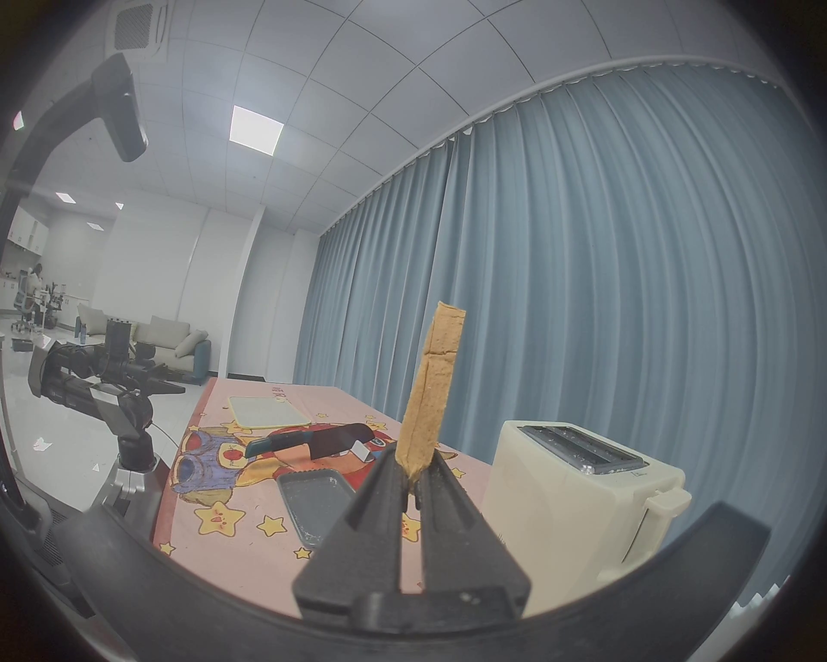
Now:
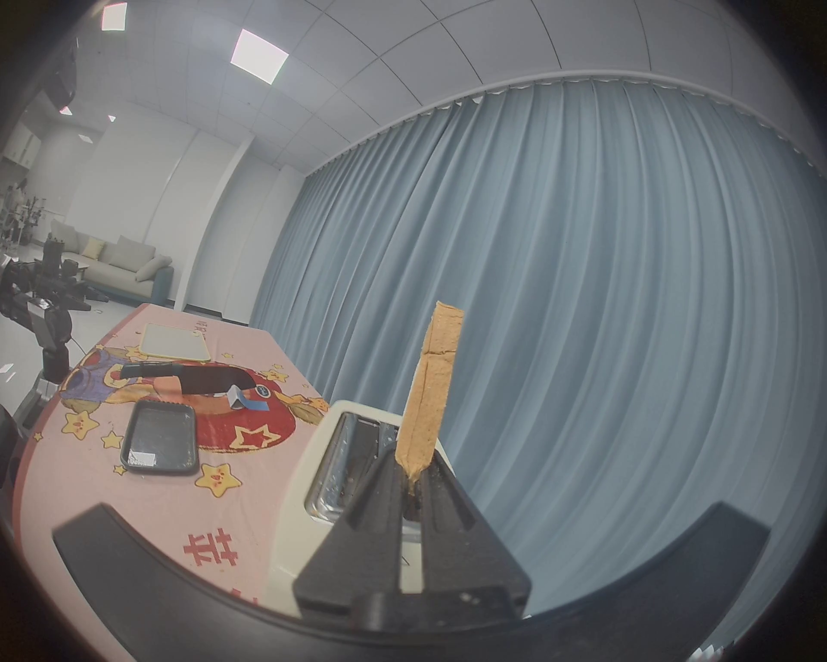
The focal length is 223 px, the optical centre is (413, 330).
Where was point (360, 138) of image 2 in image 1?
[366, 191]
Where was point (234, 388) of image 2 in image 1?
[358, 443]
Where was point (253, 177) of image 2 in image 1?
[271, 246]
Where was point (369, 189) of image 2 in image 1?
[391, 237]
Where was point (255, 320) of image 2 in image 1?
[298, 379]
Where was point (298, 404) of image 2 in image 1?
hidden
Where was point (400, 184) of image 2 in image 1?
[422, 226]
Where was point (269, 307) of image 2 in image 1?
[312, 364]
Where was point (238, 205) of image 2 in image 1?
[262, 274]
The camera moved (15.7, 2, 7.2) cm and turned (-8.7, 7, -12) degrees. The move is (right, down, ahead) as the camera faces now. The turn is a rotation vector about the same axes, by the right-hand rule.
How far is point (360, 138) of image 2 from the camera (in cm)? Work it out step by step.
Match in image 1: (366, 191)
Lens distortion: too large to triangulate
Depth by eye ≈ 209.0 cm
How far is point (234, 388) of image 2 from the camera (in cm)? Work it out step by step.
Match in image 1: (358, 443)
Lens distortion: too large to triangulate
Depth by eye ≈ 37.5 cm
